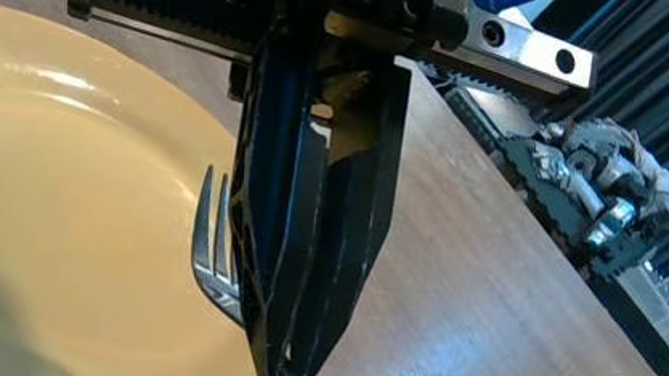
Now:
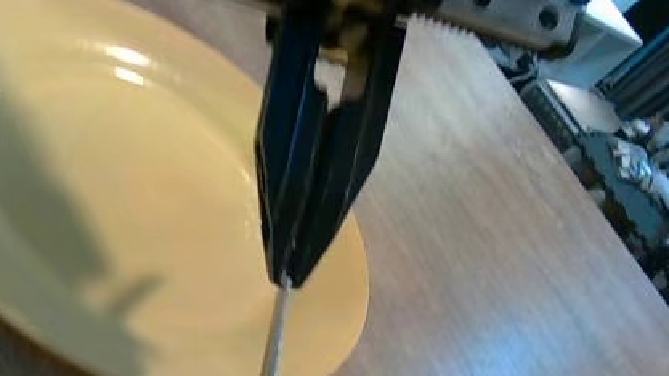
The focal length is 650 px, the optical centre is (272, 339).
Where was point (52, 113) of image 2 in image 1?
out of view
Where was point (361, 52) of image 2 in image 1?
moved
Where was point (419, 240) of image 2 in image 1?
hidden
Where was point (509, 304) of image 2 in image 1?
[458, 313]
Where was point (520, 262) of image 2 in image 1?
[465, 270]
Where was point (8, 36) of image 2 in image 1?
out of view
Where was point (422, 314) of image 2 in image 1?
[378, 330]
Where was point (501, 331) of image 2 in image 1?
[454, 342]
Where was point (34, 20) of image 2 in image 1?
out of view
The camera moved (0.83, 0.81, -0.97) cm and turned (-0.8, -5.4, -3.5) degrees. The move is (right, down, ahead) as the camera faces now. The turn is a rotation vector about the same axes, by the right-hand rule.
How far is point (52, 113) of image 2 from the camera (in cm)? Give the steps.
Same point in image 1: out of view, so can't triangulate
Depth ~ 25.6 cm
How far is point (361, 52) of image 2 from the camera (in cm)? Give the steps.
Same point in image 1: it moved, so can't triangulate
Depth ~ 16.5 cm
